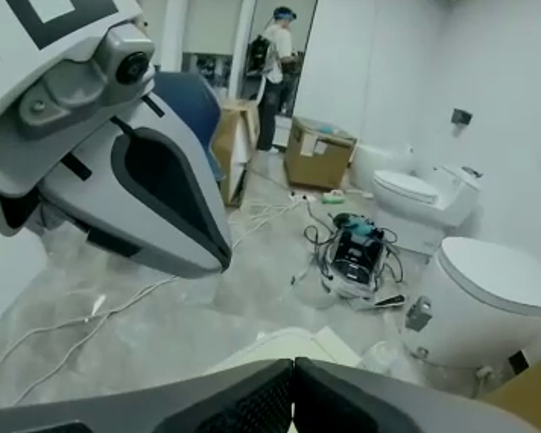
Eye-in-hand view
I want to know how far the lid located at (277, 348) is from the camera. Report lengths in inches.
about 16.0 inches
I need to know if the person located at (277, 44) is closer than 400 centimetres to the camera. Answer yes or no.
yes
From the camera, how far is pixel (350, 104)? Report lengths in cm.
about 282.0 centimetres
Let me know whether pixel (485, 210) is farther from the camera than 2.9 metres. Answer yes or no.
no
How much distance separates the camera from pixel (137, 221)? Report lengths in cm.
about 9.9 centimetres
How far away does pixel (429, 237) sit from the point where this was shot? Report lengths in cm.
about 150.6 centimetres
